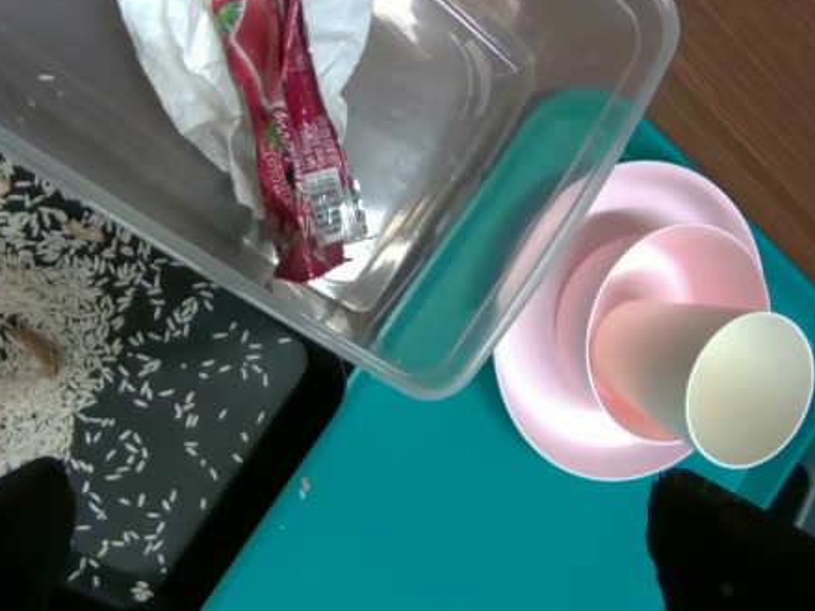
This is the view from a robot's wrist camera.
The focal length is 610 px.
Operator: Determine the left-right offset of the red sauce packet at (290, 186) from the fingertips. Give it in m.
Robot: 0.030m to the left, approximately.
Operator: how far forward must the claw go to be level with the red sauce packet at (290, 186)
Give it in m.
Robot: 0.166m ahead.
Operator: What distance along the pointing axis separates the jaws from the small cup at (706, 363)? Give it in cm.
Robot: That'd be 16.8cm.
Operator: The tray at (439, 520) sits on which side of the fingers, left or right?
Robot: My answer: right.
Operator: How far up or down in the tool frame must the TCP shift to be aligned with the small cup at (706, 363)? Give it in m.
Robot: Move 0.089m down.
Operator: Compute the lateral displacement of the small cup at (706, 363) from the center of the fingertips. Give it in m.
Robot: About 0.163m to the right.
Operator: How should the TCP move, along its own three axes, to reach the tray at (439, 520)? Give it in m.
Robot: Go 0.043m to the right, 0.207m down and 0.180m forward.
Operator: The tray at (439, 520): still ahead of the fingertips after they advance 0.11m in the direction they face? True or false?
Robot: True
